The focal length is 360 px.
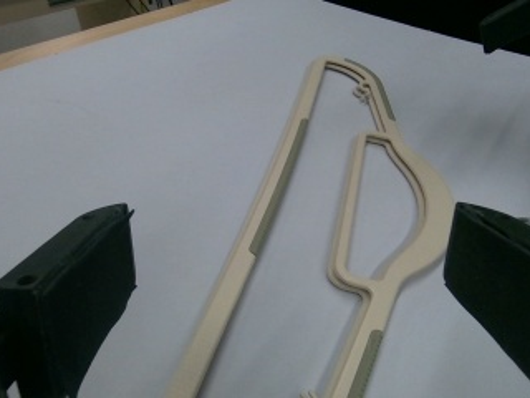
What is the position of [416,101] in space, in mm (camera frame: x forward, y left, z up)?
(353, -147, 94)

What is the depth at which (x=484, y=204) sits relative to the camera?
0.838 ft

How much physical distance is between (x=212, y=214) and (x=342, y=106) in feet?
0.588

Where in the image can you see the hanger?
[277,186]

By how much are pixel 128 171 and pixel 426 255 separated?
20.7 centimetres

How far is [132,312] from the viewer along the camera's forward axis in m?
0.182

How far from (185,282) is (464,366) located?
0.145 metres

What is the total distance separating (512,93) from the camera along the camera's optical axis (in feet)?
1.229

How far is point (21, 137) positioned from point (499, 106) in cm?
43.1

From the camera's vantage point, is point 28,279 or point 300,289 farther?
point 300,289

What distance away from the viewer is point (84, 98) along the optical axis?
32.8 cm

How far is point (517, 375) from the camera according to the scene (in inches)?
6.82

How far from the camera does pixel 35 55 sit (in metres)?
0.418

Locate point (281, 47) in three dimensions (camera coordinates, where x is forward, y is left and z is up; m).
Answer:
(0.430, -0.018, 0.181)

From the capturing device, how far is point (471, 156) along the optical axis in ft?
0.966

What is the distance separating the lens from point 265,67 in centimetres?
39.1

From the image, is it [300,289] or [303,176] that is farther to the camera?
[303,176]

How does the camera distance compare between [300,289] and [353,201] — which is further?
[353,201]
